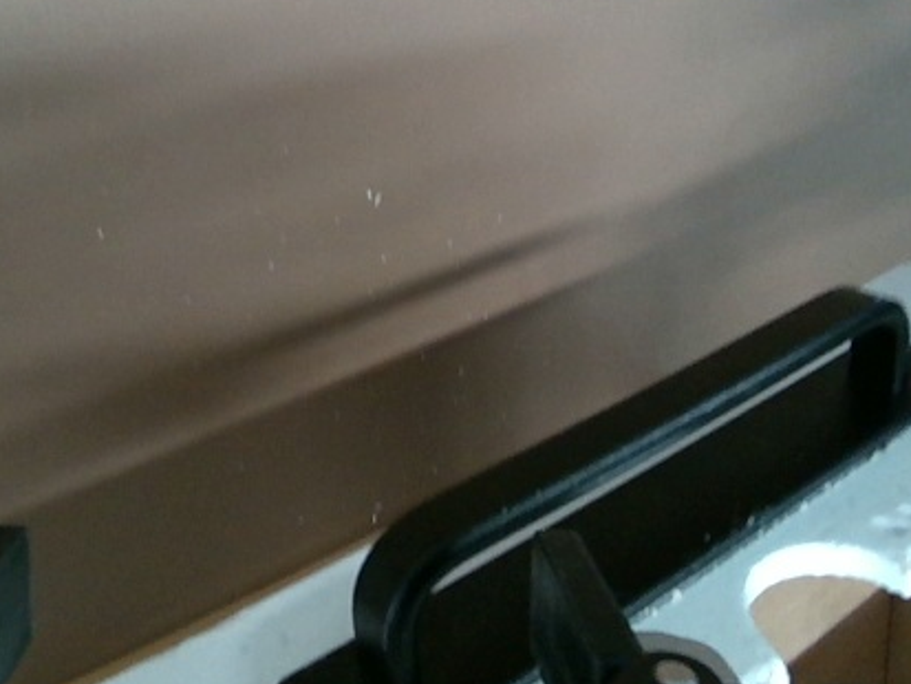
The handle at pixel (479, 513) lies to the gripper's right.
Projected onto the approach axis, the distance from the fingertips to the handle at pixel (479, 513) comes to 1.1 inches.
